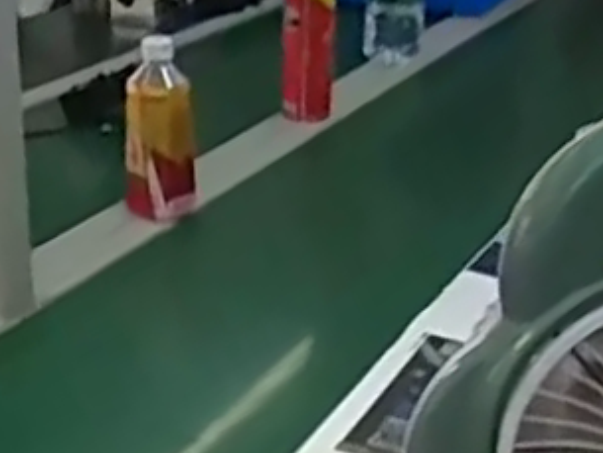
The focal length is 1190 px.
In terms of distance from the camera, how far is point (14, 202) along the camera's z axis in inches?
39.02

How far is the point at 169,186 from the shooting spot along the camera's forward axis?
48.59 inches

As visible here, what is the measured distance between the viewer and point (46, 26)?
233.8 centimetres

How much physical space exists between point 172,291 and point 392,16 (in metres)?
0.761

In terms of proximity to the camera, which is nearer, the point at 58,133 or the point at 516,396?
the point at 516,396

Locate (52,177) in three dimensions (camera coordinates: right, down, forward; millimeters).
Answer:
(-353, -70, 1671)

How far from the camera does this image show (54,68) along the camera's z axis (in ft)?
7.768

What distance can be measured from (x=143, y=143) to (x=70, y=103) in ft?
1.414

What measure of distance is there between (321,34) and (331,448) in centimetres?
80.9

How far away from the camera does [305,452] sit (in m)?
0.835

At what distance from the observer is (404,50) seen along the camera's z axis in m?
1.946

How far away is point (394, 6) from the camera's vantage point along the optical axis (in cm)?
191.3

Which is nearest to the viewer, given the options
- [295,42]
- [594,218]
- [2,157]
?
[594,218]

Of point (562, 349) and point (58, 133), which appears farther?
point (58, 133)

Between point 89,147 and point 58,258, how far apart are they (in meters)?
0.451

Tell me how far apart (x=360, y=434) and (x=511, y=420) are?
25.7 centimetres

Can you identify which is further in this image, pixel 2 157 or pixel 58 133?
pixel 58 133

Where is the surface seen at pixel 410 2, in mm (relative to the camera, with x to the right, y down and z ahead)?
(170, -352, 1906)

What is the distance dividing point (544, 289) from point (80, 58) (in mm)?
1803

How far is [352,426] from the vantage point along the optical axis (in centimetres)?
86.3

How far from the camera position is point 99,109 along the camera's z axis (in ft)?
5.285

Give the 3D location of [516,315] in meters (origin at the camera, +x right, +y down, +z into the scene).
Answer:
(0.112, 0.047, 0.625)

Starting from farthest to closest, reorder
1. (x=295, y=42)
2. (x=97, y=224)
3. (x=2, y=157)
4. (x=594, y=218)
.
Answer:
(x=295, y=42)
(x=97, y=224)
(x=2, y=157)
(x=594, y=218)
